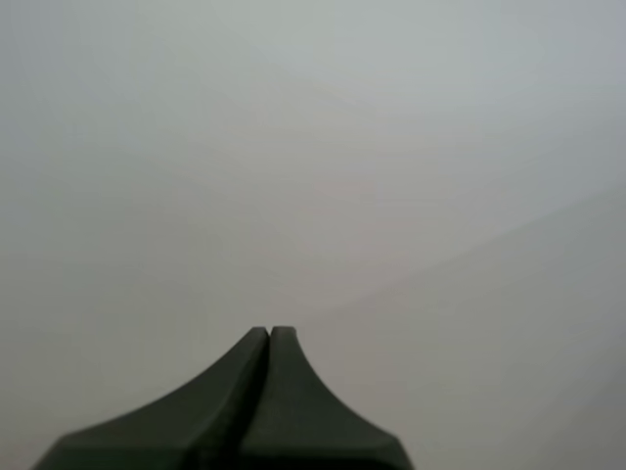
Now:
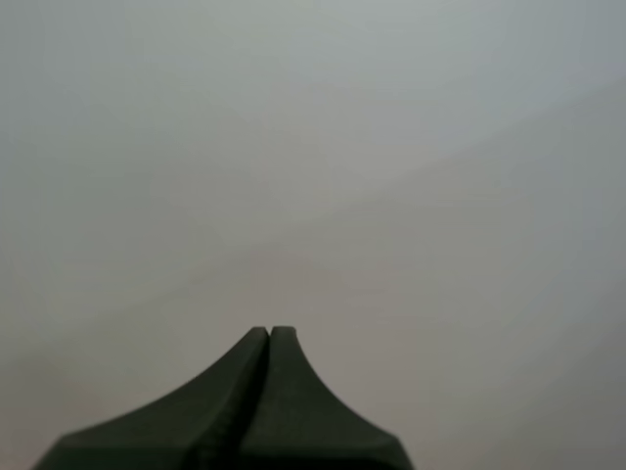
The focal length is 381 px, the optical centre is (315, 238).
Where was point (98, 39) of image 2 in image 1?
[112, 180]
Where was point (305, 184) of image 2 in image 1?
[284, 300]
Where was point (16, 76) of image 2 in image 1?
[39, 208]
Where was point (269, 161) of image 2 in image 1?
[253, 280]
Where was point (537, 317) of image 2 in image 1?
[496, 418]
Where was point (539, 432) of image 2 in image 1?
out of view
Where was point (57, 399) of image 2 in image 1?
out of view
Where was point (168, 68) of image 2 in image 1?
[170, 203]
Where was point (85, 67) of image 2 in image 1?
[99, 201]
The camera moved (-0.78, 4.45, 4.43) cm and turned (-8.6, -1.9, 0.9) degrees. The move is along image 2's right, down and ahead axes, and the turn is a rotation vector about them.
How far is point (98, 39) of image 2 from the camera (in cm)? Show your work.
Match in image 1: (112, 180)
Lens distortion: small
With the camera's turn undone = (112, 180) rotated by (8.6, 1.9, -0.9) degrees = (120, 124)
Shift in y = 124 - 39 = 85 px
Pixels from centre = 124 - 238 = -114 px
Depth = (focal length × move down - pixels from centre × move ahead) / shift = (381 × 4.45 - (-114) × 4.43) / 85 = (1695.45 - (-505.02)) / 85 = 2200.47 / 85 = 25.9 cm
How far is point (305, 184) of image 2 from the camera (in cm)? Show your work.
Match in image 1: (284, 300)
Lens distortion: small
With the camera's turn undone = (284, 300) rotated by (8.6, 1.9, -0.9) degrees = (298, 243)
Shift in y = 243 - 184 = 59 px
Pixels from centre = 243 - 238 = 5 px
Depth = (focal length × move down - pixels from centre × move ahead) / shift = (381 × 4.45 - 5 × 4.43) / 59 = (1695.45 - 22.15) / 59 = 1673.3 / 59 = 28.4 cm
